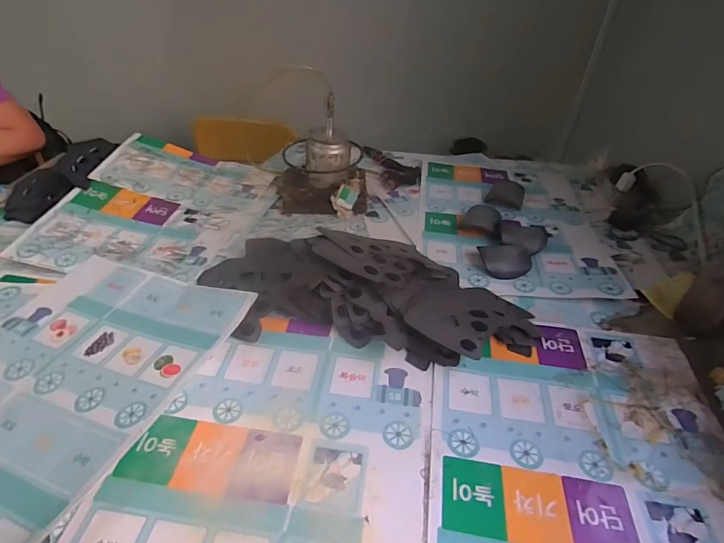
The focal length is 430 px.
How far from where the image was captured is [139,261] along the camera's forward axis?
82.7 cm

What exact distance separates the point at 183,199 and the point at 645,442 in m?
0.998

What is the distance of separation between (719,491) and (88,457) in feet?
2.523

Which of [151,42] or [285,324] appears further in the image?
[151,42]

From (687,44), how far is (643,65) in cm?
17.5

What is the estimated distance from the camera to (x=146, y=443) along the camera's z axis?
0.540 meters

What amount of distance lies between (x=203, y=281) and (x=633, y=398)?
0.735m

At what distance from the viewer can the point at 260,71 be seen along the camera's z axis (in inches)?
87.33

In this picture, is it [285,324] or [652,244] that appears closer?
[285,324]

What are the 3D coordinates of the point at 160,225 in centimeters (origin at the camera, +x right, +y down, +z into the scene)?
(-44.3, -10.2, 92.7)

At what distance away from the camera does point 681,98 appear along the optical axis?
3.481 feet

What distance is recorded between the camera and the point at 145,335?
66.8cm

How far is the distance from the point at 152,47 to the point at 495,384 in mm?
2501

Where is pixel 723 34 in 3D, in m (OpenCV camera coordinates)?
(0.823, -0.542, 0.987)

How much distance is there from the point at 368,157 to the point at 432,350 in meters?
0.742

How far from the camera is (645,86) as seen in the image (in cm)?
122.9

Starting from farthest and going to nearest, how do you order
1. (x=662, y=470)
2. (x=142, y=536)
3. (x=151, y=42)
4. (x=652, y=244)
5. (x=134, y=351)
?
1. (x=151, y=42)
2. (x=652, y=244)
3. (x=134, y=351)
4. (x=662, y=470)
5. (x=142, y=536)

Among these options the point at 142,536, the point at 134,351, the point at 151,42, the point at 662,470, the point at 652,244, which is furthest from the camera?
the point at 151,42

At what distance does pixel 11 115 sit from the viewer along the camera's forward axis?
1.177 meters

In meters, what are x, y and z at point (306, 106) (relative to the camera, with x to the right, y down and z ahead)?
(-0.281, -0.831, 2.136)

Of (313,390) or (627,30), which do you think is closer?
(313,390)

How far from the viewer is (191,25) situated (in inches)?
84.77

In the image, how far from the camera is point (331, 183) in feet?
3.325
